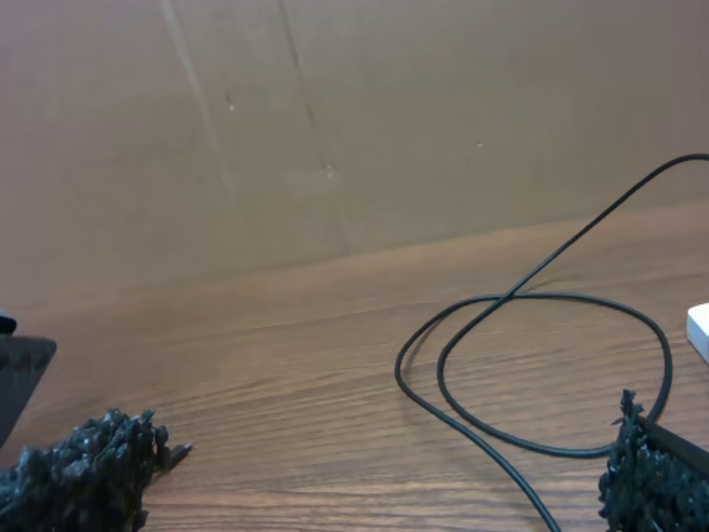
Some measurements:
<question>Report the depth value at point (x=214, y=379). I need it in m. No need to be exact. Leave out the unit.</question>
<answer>0.47</answer>
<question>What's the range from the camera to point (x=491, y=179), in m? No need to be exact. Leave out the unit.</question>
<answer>0.58</answer>
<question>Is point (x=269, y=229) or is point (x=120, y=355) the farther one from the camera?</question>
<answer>point (x=269, y=229)</answer>
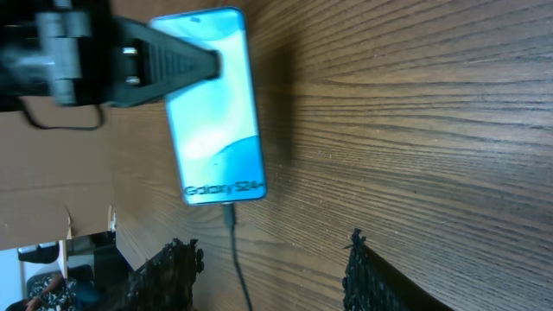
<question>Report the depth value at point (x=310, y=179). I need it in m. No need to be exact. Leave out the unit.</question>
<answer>0.26</answer>
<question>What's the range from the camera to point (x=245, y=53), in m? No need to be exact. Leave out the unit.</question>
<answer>0.22</answer>
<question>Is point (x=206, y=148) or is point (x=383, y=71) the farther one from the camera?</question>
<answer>point (x=206, y=148)</answer>
